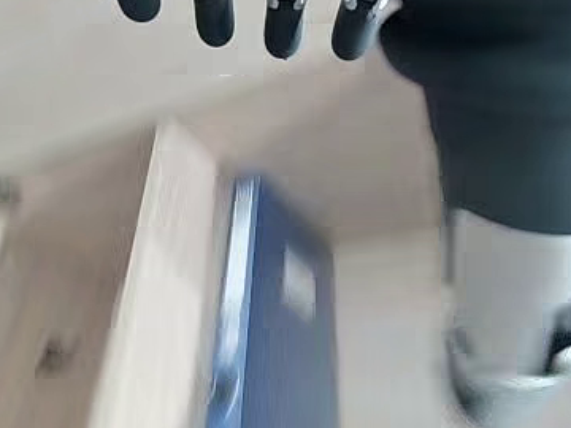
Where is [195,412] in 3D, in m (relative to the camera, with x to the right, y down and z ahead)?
(-0.076, 0.168, 0.431)

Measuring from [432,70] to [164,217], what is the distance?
0.399 m

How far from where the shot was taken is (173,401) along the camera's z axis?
1.344ft

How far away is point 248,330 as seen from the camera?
1.503ft

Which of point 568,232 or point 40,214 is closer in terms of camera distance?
point 568,232

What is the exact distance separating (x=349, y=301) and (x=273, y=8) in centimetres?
52.9

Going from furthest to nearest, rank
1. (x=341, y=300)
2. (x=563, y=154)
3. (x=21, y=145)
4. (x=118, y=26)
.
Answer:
1. (x=341, y=300)
2. (x=21, y=145)
3. (x=118, y=26)
4. (x=563, y=154)

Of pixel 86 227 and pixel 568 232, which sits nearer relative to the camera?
pixel 568 232

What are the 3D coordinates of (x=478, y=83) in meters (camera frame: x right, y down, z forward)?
(0.021, -0.014, 0.054)

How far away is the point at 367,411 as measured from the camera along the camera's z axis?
0.600 meters

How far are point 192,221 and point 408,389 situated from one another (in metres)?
0.320

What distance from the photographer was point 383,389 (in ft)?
1.980

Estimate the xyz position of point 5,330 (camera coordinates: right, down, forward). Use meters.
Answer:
(-0.389, 0.161, 0.681)

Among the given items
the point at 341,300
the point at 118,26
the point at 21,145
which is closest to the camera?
the point at 118,26

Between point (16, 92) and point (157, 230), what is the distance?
216 mm

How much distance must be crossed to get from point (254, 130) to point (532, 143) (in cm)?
43.3

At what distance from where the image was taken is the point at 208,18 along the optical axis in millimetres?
181

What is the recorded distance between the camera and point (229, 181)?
0.539 meters

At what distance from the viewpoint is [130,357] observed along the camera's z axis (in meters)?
0.377

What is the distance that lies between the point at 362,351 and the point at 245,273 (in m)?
0.225

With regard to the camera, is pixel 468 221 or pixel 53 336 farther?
pixel 53 336

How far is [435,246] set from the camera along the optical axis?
25.47 inches

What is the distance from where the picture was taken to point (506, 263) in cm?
7.3
